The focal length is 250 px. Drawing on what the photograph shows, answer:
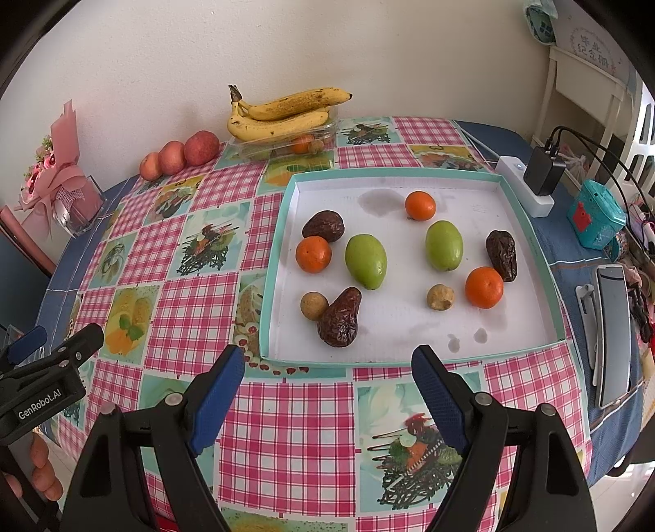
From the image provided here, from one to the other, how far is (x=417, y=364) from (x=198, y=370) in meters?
0.217

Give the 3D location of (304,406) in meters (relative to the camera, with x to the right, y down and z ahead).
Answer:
(-0.018, 0.107, 0.195)

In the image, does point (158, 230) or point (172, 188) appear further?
point (172, 188)

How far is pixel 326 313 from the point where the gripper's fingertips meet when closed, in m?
0.078

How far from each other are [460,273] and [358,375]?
5.66 inches

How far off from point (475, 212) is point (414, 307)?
0.159 meters

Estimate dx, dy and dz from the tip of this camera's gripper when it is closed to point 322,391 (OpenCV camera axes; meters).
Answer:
(-0.004, 0.058, 0.072)

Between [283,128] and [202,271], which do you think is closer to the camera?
[202,271]

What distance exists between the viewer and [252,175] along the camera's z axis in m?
0.369

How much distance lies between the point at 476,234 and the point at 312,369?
0.232 m

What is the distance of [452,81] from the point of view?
0.347 meters

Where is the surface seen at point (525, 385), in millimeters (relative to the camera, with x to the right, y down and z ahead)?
(189, 98, 166)

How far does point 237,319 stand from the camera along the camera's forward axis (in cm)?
24.8

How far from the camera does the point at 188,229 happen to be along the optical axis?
13.18 inches

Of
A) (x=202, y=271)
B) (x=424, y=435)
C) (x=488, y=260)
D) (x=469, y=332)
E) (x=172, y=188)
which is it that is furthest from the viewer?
(x=172, y=188)

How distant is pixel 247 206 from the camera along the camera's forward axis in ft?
1.088

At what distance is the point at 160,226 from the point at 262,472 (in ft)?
1.292

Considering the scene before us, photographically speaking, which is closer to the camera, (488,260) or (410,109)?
(488,260)

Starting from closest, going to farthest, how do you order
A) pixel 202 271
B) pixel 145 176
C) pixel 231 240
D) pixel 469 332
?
pixel 469 332 → pixel 202 271 → pixel 231 240 → pixel 145 176

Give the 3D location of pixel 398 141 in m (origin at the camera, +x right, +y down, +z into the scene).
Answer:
(0.127, -0.247, 0.382)

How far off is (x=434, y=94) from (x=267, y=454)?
2.095 ft

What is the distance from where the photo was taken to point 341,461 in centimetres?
16.5

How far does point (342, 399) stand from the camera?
195 millimetres

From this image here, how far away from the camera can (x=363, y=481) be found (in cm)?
15.3

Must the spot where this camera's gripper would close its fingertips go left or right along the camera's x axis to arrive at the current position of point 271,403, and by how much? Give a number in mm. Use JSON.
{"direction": "left", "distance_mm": 49}

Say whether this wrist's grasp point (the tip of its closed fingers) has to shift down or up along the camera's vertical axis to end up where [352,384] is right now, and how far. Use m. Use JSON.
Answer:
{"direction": "down", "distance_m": 0.051}

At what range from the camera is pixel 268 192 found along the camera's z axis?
13.19 inches
